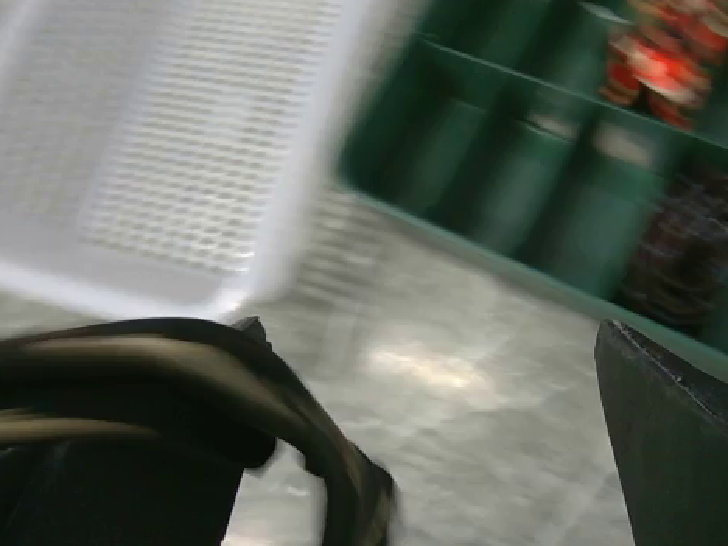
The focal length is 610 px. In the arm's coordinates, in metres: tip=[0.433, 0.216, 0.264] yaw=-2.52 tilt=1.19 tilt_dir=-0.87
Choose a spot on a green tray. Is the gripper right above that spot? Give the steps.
Green tray: at (487, 142)
Spot straight below the gripper: (527, 408)
Gap right in the picture: about -0.018 m
Gap up in the picture: about 0.177 m
Picture right, in the arm's axes = (cos(yaw), sin(yaw)) = (cos(-2.52), sin(-2.52)) = (-0.813, -0.582)
Picture up, in the arm's axes = (-sin(yaw), cos(yaw)) = (0.582, -0.813)
Move = gap right * picture right + gap up * picture up = -0.018 * (-0.813, -0.582) + 0.177 * (0.582, -0.813) = (0.118, -0.133) m
Target = tip + move = (0.433, 0.216) + (0.118, -0.133) = (0.551, 0.083) m
Length of the move = sqrt(0.118^2 + (-0.133)^2) = 0.178 m
Lined up (within 0.02 m)? 0.178 >= 0.02, so no
